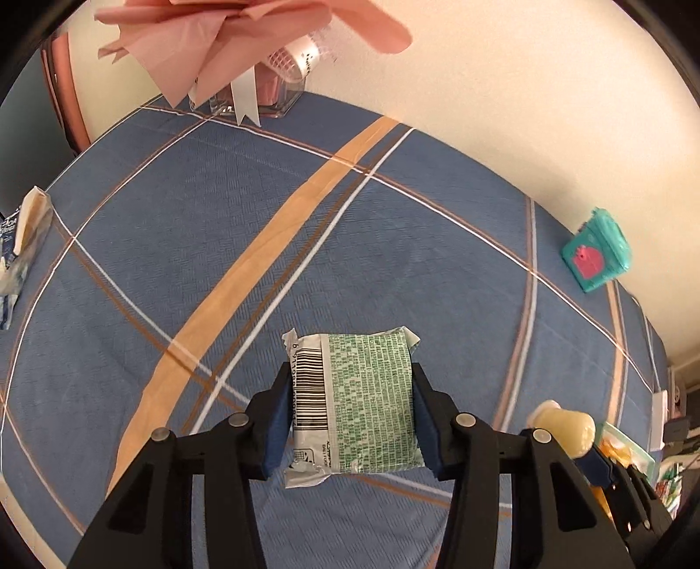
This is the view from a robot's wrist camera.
The camera's distance to point (193, 282) comes out to seventeen centimetres.
The camera's distance to point (236, 204) comes out to twenty-one centimetres.
The camera's distance to point (311, 151) comes out to twenty-five centimetres.
The camera's distance to point (542, 370) comes out to nineteen centimetres.
The camera's distance to point (411, 273) comes out to twenty-one centimetres.
The camera's distance to point (271, 157) comes out to twenty-four centimetres.
The actual distance between point (542, 370) and point (411, 273) is close to sixteen centimetres.
